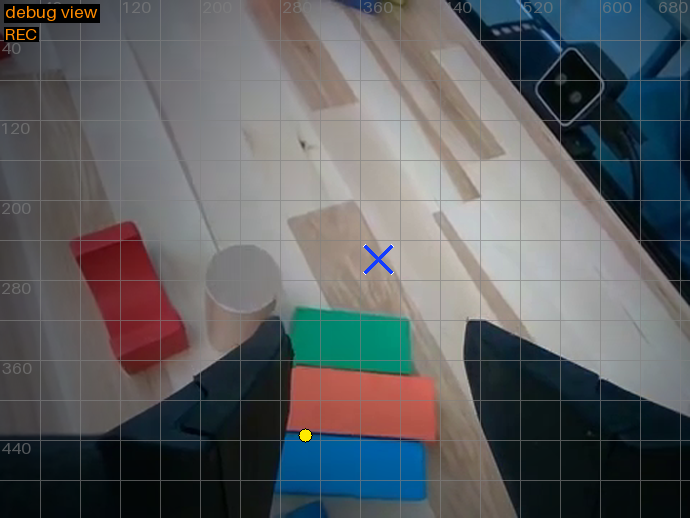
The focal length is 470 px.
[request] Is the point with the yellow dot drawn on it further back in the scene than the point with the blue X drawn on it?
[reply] no
